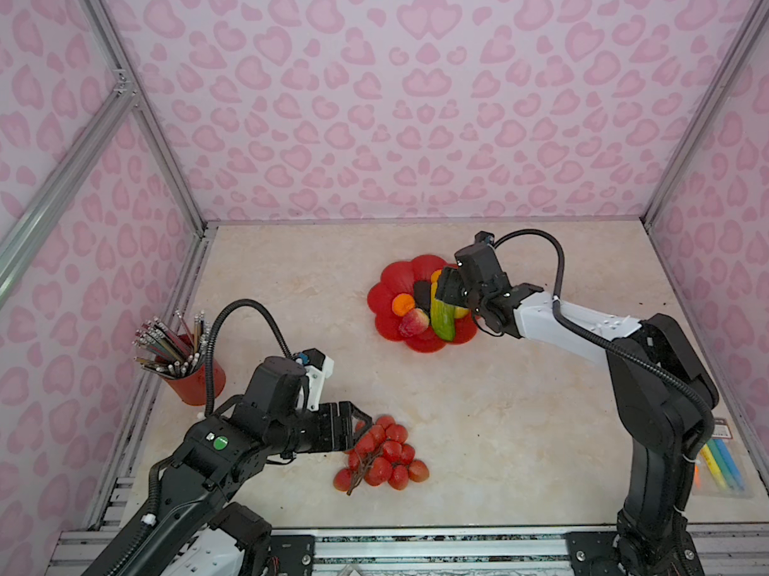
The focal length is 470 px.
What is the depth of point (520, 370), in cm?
96.5
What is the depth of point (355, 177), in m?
1.168
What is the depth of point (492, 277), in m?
0.757
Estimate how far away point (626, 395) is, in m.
0.527
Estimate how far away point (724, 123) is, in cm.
100.0
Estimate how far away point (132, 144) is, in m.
0.991
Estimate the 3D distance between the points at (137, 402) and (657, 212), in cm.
130.1
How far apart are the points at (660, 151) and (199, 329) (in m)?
1.084
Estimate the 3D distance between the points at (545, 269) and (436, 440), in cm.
49.6
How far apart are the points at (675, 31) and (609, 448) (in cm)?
79.9
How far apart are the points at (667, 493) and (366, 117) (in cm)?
86.3
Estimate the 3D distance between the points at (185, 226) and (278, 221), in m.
0.237
